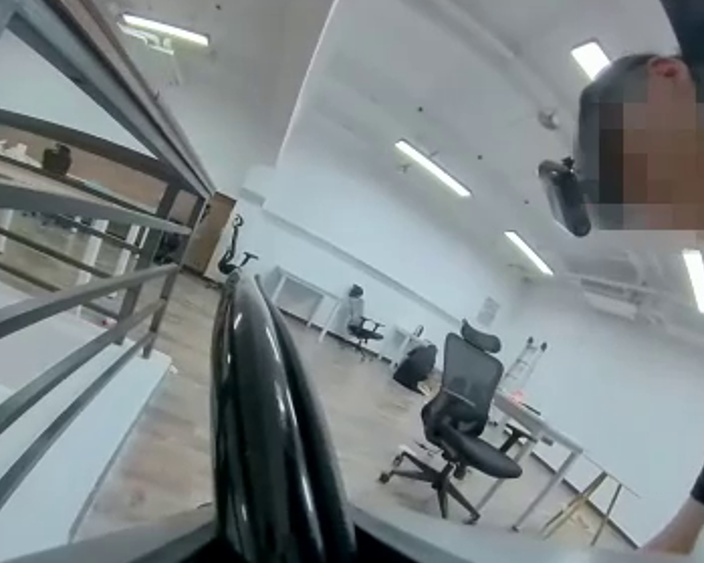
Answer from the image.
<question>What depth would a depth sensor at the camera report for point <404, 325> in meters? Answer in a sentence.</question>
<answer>Looking through the camera, point <404, 325> is about 6.00 m away.</answer>
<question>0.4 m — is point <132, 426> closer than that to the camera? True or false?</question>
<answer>False.</answer>
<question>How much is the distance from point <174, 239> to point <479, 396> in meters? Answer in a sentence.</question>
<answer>The Euclidean distance from point <174, 239> to point <479, 396> measures 4.54 m.</answer>
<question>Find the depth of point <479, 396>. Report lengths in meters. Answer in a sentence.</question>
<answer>From where the picture was taken, point <479, 396> is about 1.93 m away.</answer>
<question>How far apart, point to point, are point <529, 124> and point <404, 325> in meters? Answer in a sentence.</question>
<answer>Between point <529, 124> and point <404, 325>, the distance is 3.92 m.</answer>
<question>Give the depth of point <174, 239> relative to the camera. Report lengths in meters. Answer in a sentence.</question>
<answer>The estimated depth of point <174, 239> from the camera is 4.31 m.</answer>
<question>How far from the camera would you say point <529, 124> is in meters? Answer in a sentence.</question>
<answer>The distance between the camera and point <529, 124> comes out to 3.29 m.</answer>
